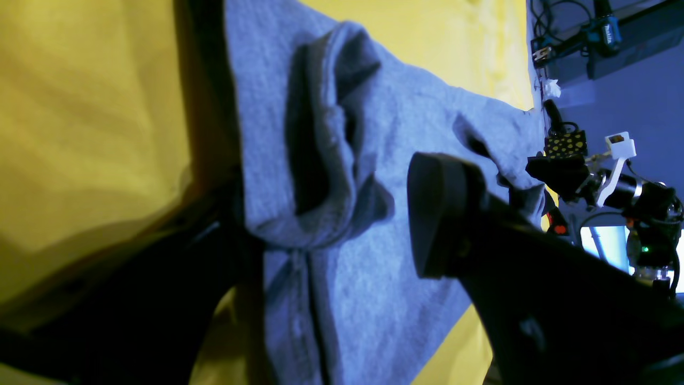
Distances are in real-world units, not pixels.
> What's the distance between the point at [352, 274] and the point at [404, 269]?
Approximately 4.8cm.
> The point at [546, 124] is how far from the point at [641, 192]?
Approximately 66.0cm.
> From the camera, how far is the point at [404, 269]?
Approximately 16.5cm.
